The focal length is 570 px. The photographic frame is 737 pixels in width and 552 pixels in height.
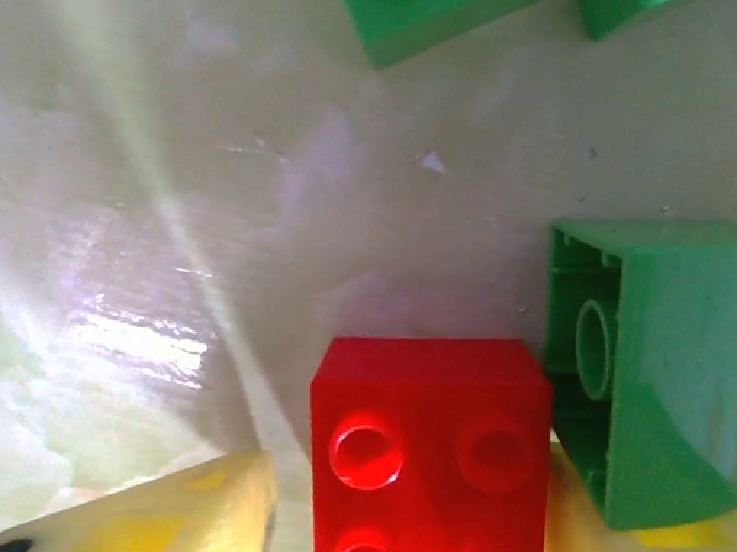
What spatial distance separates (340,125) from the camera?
86 millimetres

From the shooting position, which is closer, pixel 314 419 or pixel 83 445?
pixel 314 419

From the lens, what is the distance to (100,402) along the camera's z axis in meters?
0.10

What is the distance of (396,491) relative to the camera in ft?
0.24

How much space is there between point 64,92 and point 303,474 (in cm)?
7.3

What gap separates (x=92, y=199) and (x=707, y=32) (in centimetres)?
9.8

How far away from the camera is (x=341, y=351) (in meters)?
0.08

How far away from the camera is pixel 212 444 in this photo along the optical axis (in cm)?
9.8

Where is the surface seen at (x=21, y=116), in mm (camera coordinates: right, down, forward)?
(-55, -25, 90)

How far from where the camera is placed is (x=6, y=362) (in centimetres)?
9.9

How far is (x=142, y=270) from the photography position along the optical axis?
0.09 meters

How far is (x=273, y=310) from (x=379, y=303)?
1.7 centimetres

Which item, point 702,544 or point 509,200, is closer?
point 702,544

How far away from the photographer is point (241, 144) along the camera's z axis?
0.289ft

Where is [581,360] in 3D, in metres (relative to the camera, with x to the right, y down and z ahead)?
(0.028, 0.011, 0.074)

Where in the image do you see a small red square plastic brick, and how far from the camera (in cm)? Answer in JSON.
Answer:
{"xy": [431, 461], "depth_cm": 7.3}

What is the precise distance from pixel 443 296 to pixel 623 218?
0.03 m
